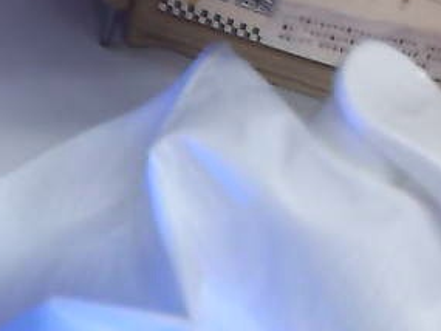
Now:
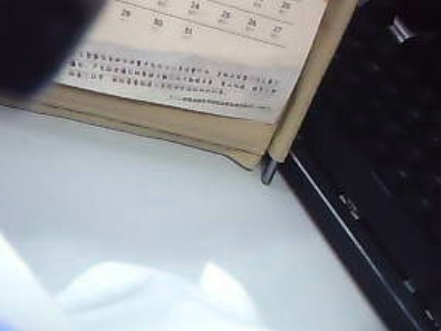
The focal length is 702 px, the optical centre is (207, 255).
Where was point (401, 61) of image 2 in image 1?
out of view
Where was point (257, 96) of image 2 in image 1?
out of view
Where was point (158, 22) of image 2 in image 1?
out of view
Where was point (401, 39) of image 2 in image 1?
out of view
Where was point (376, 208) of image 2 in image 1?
out of view
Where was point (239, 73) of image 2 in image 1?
out of view
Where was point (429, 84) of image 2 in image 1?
out of view
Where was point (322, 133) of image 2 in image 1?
out of view
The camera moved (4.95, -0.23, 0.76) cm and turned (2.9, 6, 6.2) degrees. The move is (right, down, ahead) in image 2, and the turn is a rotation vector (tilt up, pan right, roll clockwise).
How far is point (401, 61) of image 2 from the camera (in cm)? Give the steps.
Same point in image 1: out of view, so can't triangulate
Depth ≈ 41.3 cm
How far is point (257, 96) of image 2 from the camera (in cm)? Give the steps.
Same point in image 1: out of view, so can't triangulate
Depth ≈ 33.7 cm
